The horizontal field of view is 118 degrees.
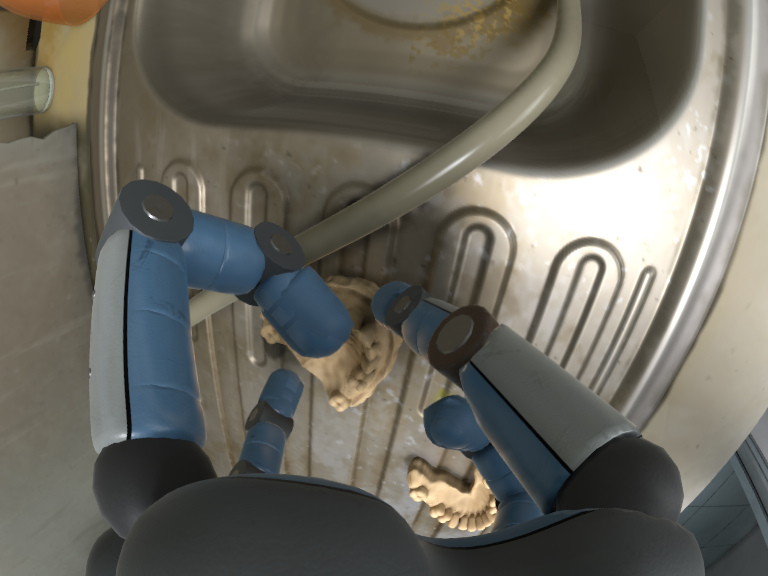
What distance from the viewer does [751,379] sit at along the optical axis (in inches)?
5.97

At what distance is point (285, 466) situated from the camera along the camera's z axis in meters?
0.285

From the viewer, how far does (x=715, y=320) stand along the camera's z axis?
0.487 feet

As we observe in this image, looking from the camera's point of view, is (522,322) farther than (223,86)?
No

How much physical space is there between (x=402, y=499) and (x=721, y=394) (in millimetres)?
247

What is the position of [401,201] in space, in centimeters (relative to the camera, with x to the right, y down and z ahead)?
(0.7, -3.7, 15.6)

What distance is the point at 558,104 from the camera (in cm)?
22.7

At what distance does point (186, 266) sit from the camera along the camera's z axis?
0.084m

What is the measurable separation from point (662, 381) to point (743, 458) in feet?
4.197

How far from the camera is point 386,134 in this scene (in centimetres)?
17.5

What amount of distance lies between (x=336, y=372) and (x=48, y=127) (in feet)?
1.069

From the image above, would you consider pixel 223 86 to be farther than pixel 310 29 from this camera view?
No

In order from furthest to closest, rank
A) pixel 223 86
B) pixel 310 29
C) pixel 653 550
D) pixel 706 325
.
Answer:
pixel 310 29 → pixel 223 86 → pixel 706 325 → pixel 653 550

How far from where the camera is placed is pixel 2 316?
0.585 feet

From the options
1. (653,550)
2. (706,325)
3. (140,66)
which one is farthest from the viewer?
(140,66)

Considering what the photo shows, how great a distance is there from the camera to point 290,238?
0.386 feet

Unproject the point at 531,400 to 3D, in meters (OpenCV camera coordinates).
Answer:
(0.029, 0.022, 0.066)

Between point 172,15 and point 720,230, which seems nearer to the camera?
point 720,230

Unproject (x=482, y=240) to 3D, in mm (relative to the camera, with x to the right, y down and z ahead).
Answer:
(47, -23, 173)

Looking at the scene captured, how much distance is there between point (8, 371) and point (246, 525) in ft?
1.110

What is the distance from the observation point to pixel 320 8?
244mm

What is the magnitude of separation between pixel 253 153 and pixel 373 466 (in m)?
0.228

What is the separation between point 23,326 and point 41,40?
10.03 inches
